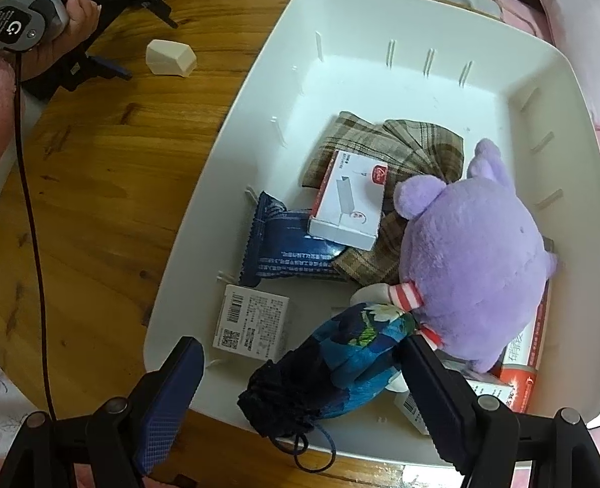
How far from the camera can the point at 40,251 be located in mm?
244

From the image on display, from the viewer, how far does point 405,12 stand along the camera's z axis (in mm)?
184

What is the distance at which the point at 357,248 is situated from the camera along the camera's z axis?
185 mm

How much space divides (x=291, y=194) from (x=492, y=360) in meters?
0.170

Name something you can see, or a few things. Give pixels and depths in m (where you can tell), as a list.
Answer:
- purple plush toy (475, 264): 0.125 m
- plaid cloth (419, 143): 0.211 m
- white plastic bin (247, 113)

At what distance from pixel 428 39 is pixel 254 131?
0.553 feet

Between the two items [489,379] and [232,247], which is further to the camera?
[232,247]

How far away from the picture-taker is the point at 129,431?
59 millimetres

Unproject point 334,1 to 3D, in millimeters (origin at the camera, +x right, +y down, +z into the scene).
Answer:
(27, -191, 189)

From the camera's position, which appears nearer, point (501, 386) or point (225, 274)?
point (501, 386)

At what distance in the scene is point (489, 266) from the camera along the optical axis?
0.405 feet

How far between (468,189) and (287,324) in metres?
0.129

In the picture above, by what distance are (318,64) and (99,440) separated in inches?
11.49

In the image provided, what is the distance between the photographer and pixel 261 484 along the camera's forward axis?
0.168 metres

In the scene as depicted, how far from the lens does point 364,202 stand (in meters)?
0.185

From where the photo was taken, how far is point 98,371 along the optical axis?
0.200 meters

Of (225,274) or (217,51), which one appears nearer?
(225,274)

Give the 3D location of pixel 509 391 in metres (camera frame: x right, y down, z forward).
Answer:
(0.119, 0.083, 0.132)
